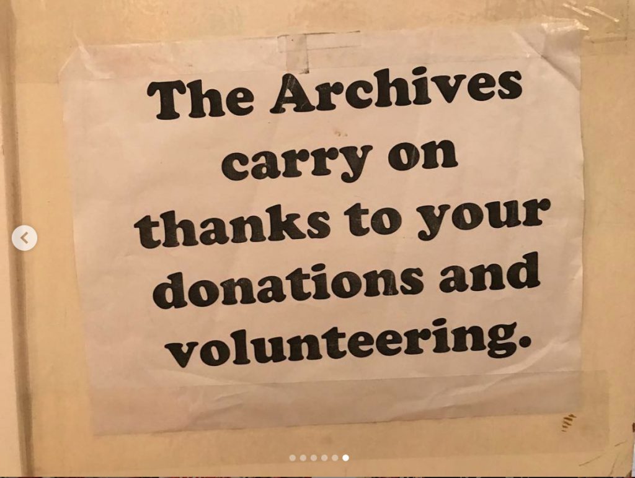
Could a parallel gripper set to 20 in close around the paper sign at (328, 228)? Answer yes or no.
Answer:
Yes
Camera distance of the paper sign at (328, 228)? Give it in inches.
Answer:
16.1
